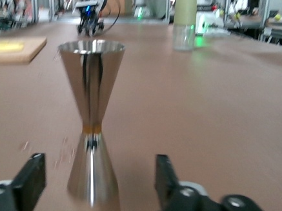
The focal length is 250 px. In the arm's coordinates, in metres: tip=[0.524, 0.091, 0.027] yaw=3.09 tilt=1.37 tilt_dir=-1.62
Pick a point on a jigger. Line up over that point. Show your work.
Jigger: at (93, 124)
Going straight down, the gripper lands at: (101, 209)
Error right in the picture ≈ -0.008 m
Error up in the picture ≈ 0.034 m
Picture right, in the arm's axes = (cos(yaw), sin(yaw)) = (cos(3.09), sin(3.09)) = (-0.999, 0.052)
Picture up, in the arm's axes = (-sin(yaw), cos(yaw)) = (-0.052, -0.999)
Move = error right · picture right + error up · picture up = -0.008 · (-0.999, 0.052) + 0.034 · (-0.052, -0.999) = (0.006, -0.034) m
New position = tip + move = (0.524, 0.091) + (0.006, -0.034) = (0.530, 0.057) m
Length of the move = √(0.006² + (-0.034)²) = 0.035 m
Lined up already (within 0.02 m)? 0.035 ≥ 0.02, so no
